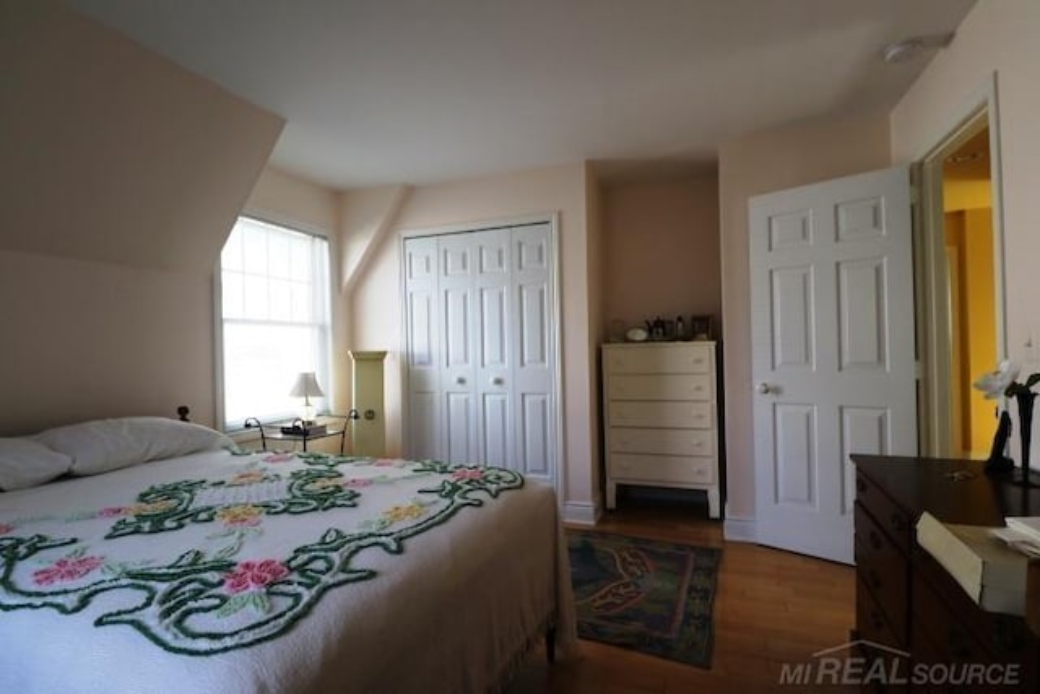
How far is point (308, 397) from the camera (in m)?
3.28
